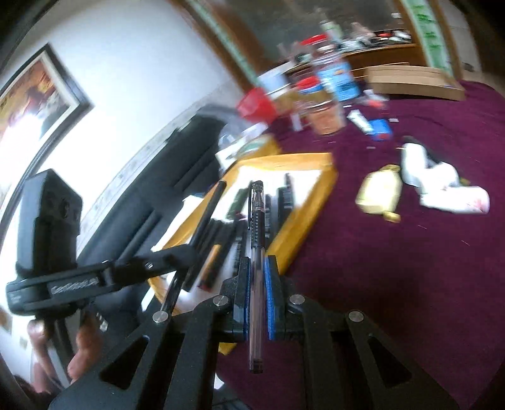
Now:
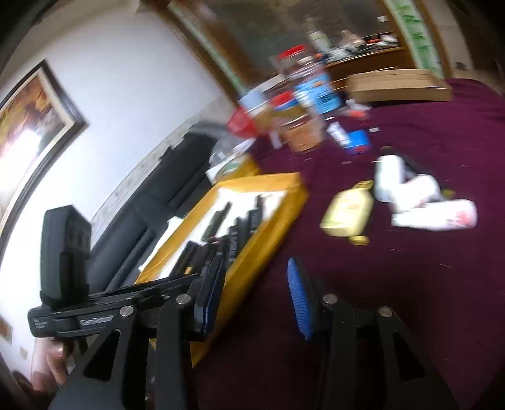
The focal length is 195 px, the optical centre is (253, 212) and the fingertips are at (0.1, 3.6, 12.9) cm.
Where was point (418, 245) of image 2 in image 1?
[443, 224]
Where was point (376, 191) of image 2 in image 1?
[403, 174]
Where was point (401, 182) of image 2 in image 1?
[425, 167]
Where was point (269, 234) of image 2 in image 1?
[307, 210]
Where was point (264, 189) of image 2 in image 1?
[292, 167]
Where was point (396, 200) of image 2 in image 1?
[421, 183]
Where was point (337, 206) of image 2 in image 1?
[370, 185]
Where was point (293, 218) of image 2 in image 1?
[326, 195]
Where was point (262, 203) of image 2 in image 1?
[291, 181]
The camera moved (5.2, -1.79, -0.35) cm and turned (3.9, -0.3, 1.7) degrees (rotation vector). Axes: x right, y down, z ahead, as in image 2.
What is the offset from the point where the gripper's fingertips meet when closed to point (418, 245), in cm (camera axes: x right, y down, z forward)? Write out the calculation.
Same point in image 1: (443, 224)
Lens distortion: too large to triangulate
Estimated depth ≈ 14.8 cm
Right of the camera ≈ 17.4 cm
Down from the camera ≈ 3.5 cm
Offset = (right, down, depth) - fingertips = (17.4, 3.5, 14.8) - (0.1, 3.6, 12.9) = (17.3, -0.1, 1.9) cm
Between the fingers? no
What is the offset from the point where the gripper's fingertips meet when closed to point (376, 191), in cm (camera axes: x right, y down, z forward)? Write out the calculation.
Same point in image 1: (403, 174)
Lens distortion: too large to triangulate
Estimated depth ≈ 23.0 cm
Right of the camera ≈ 17.1 cm
Down from the camera ≈ -3.0 cm
Offset = (right, down, depth) - fingertips = (17.1, -3.0, 23.0) - (0.1, 3.6, 12.9) = (17.0, -6.6, 10.1) cm
Between the fingers? no
